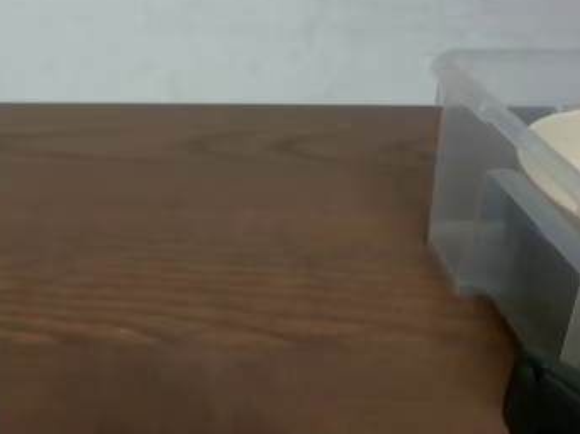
| the container located at column 546, row 246 horizontal side vs hand | right |
| the container located at column 546, row 246 ahead of fingertips along the tool axis (centimeters) | 15 |
